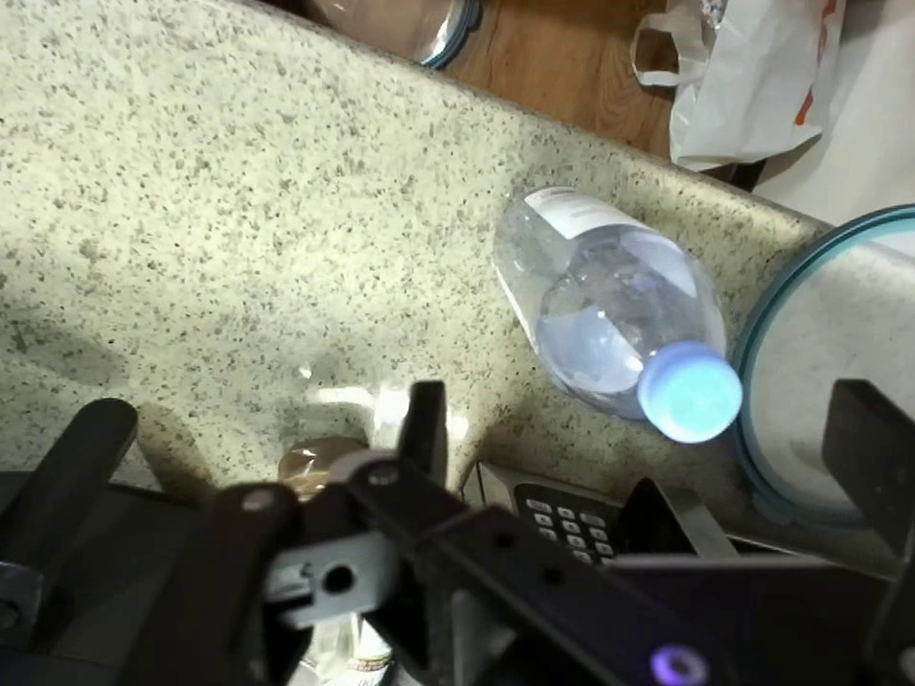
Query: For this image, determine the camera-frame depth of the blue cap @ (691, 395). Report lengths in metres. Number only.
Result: 0.230
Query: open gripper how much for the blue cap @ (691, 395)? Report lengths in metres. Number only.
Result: 0.034
